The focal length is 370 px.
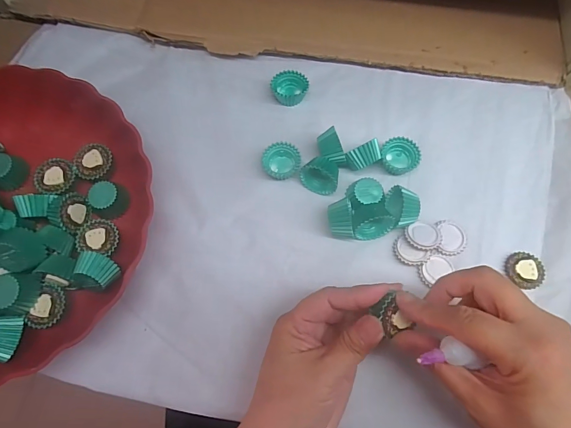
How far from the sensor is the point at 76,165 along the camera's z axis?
12.32 inches

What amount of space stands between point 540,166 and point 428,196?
10.3cm

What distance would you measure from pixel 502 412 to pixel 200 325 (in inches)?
8.03

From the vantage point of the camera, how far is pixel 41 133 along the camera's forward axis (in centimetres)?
33.8

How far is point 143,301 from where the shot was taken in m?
0.293

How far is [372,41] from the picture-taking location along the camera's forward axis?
0.361m

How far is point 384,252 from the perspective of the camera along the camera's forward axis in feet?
0.994

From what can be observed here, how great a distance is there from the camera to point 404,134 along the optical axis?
1.119 ft

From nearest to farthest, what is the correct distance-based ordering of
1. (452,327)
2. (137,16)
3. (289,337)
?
(452,327), (289,337), (137,16)

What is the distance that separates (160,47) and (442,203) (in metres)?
0.305

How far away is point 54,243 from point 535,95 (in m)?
0.439

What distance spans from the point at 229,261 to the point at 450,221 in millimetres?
187

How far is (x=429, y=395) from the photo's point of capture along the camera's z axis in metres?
0.267

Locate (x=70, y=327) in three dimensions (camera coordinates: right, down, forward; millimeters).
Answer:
(-165, 87, 283)

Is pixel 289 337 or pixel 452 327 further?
pixel 289 337

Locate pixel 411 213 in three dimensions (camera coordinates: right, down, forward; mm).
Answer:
(101, 0, 294)

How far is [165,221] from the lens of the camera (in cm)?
30.8

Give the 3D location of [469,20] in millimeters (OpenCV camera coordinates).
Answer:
(184, -194, 369)

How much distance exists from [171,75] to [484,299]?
0.325 m

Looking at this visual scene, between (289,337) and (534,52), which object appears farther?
(534,52)

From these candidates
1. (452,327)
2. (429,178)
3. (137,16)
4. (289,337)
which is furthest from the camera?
(137,16)

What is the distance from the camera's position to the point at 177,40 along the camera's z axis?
0.359 m

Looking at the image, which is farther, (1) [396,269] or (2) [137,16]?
(2) [137,16]
